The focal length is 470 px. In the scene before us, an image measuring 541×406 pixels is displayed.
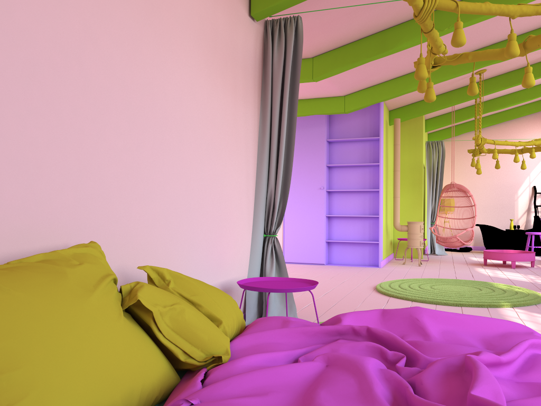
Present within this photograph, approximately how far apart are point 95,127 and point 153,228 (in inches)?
27.7

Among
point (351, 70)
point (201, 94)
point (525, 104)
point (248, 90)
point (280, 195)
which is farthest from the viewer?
point (525, 104)

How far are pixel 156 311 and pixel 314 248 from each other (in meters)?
7.12

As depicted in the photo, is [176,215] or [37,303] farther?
[176,215]

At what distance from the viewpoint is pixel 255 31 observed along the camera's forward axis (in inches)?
165

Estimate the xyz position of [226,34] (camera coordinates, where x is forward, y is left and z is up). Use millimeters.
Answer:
(3642, 339, 1354)

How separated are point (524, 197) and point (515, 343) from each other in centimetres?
1179

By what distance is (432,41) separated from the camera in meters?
3.79

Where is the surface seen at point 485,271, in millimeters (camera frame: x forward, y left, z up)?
(7933, -3646, -1076)

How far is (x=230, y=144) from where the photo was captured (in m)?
3.71

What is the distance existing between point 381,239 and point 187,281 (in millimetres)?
6558

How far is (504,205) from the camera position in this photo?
12597 millimetres

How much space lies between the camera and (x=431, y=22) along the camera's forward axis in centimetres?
354

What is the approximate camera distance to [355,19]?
5182 mm

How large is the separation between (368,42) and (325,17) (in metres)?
0.95

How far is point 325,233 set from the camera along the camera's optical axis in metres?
8.73

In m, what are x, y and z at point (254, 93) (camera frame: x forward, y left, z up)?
(4.18, 0.14, 1.02)

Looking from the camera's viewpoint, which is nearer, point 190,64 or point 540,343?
point 540,343

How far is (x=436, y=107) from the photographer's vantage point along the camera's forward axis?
9.23 meters

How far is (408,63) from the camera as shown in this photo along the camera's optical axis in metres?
7.01

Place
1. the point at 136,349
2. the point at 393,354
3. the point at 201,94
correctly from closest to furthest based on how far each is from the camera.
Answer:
the point at 136,349
the point at 393,354
the point at 201,94

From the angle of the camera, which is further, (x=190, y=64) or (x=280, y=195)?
(x=280, y=195)

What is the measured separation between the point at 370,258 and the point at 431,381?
727 cm
